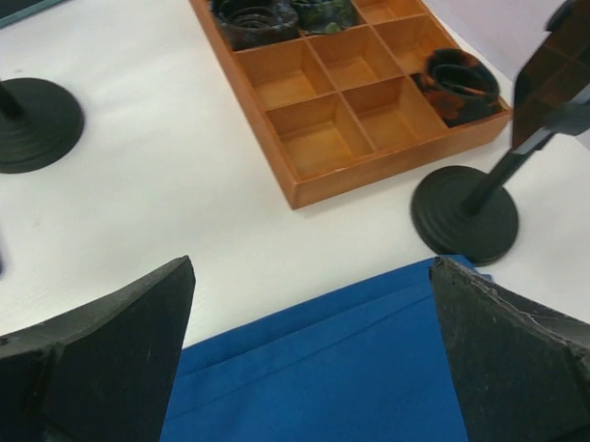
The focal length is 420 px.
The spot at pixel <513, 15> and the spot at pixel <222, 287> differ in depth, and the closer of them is the spot at pixel <222, 287>.
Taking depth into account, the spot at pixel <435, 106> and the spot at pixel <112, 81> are 0.354 m apart.
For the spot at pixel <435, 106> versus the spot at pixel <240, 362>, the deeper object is the spot at pixel <435, 106>.
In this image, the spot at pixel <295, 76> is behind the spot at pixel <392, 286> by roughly 0.137 m.
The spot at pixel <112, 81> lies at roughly 0.473 m from the camera.
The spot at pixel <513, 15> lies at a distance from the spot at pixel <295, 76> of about 0.284 m.
